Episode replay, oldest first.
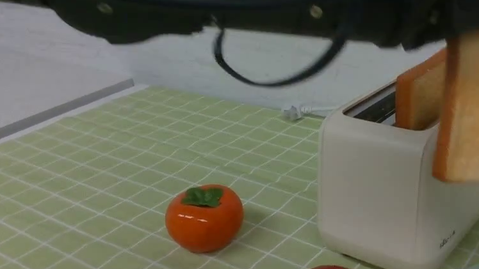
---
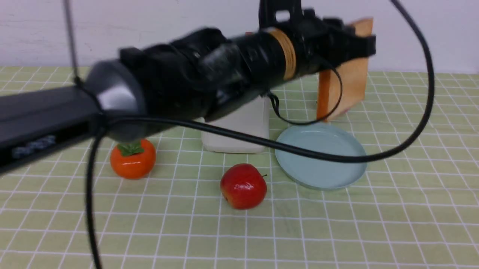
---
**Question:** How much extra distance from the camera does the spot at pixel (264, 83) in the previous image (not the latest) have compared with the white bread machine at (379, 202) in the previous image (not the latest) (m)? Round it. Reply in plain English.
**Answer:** From the viewpoint, the spot at pixel (264, 83) in the previous image (not the latest) is farther than the white bread machine at (379, 202) in the previous image (not the latest) by approximately 0.50 m.

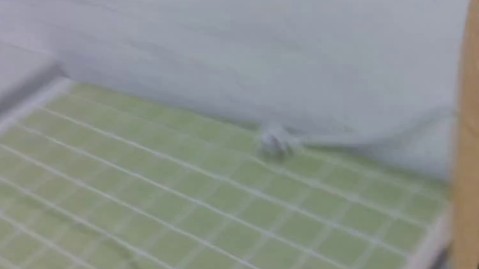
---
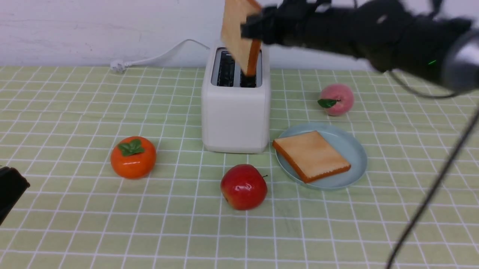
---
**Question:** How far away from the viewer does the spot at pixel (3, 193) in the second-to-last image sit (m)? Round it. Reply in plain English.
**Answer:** From the look of it, the spot at pixel (3, 193) in the second-to-last image is 0.74 m from the camera.

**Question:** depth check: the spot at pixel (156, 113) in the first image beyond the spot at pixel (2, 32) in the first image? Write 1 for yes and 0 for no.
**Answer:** 0

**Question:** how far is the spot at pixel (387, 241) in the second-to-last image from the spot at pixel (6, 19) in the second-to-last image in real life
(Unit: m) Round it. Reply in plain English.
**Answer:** Measured point to point, the spot at pixel (6, 19) in the second-to-last image and the spot at pixel (387, 241) in the second-to-last image are 0.69 m apart.

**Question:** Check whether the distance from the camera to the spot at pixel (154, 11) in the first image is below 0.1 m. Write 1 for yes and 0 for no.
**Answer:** 0

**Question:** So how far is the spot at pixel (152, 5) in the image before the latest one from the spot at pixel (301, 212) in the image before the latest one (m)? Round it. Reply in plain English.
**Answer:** Between the spot at pixel (152, 5) in the image before the latest one and the spot at pixel (301, 212) in the image before the latest one, the distance is 0.29 m.

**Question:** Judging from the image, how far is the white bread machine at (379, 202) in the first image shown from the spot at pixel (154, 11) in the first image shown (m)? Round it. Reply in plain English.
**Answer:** A straight line from the white bread machine at (379, 202) in the first image shown to the spot at pixel (154, 11) in the first image shown would be 0.33 m long.

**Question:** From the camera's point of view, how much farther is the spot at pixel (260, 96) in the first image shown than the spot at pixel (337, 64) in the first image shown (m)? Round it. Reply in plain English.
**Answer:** The camera's distance to the spot at pixel (260, 96) in the first image shown is greater than its distance to the spot at pixel (337, 64) in the first image shown by 0.15 m.

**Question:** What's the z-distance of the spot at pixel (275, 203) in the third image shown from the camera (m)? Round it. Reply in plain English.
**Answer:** The spot at pixel (275, 203) in the third image shown is at a depth of 0.60 m.

